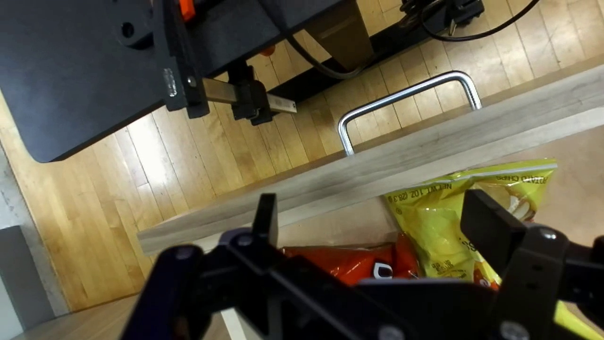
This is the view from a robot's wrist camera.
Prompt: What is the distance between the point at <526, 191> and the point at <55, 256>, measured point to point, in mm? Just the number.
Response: 1823

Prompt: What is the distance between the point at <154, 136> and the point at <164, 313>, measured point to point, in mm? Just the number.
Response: 1367

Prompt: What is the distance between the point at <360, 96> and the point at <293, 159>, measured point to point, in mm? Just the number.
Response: 311

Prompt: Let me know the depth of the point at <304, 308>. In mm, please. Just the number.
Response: 83

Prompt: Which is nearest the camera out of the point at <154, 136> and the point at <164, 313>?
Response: point at <164, 313>

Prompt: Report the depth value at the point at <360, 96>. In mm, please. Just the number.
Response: 1095

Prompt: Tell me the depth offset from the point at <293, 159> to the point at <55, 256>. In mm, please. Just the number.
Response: 323

